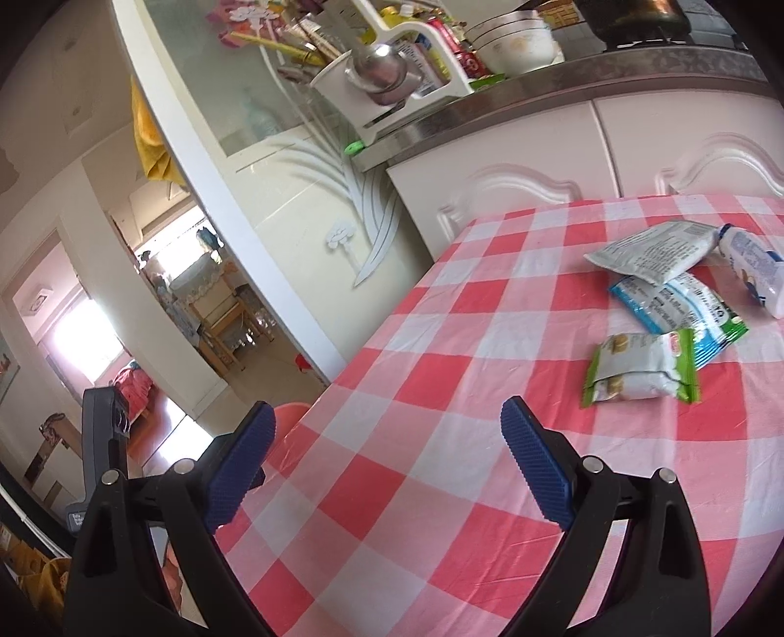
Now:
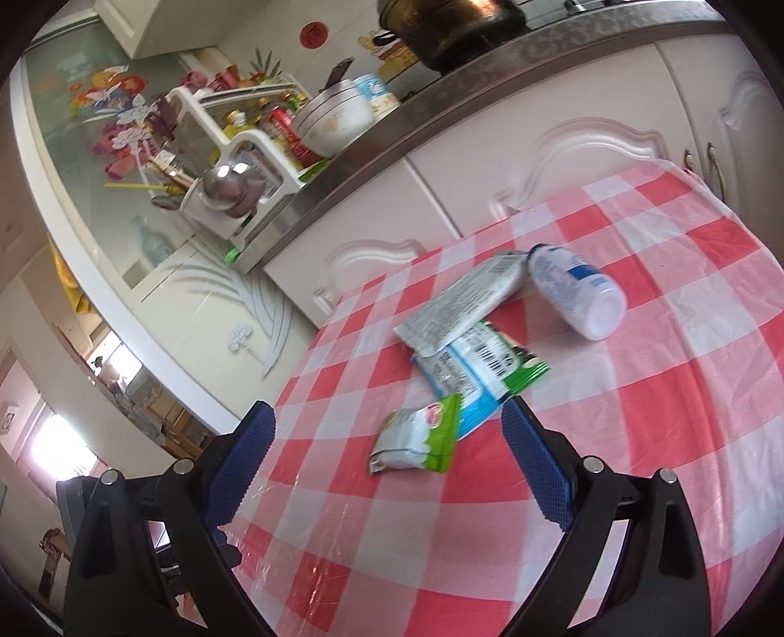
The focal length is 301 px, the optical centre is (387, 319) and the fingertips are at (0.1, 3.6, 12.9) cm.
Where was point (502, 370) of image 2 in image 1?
[716, 319]
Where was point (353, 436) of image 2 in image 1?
[543, 359]
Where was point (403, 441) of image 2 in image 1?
[656, 363]
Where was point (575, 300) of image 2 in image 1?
[774, 276]
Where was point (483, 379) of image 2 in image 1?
[706, 321]
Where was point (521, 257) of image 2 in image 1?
[712, 228]
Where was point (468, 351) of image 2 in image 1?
[687, 292]
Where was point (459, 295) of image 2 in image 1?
[664, 241]
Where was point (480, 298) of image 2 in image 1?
[689, 250]
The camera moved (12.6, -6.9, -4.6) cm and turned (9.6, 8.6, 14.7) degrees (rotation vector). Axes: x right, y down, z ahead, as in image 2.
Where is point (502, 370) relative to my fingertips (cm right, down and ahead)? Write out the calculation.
Match in image 1: (716, 319)
Lens distortion: too large to triangulate
Depth by eye: about 19.1 cm
Right of the camera: about 7.7 cm
Down from the camera: about 3.5 cm
From the fingertips = (right, down, depth) - fingertips = (7.7, 3.5, 19.1) - (0.1, 3.6, 12.9) = (7.6, -0.1, 6.2) cm
Between the fingers? no
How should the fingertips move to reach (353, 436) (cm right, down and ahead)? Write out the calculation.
Match in image 1: (543, 359)
Lens distortion: too large to triangulate
Depth by eye: about 26.0 cm
Right of the camera: about -3.2 cm
Down from the camera: about 10.7 cm
From the fingertips = (right, down, depth) - fingertips = (-3.2, 10.7, 26.0) - (0.1, 3.6, 12.9) = (-3.3, 7.1, 13.1) cm
Between the fingers? no
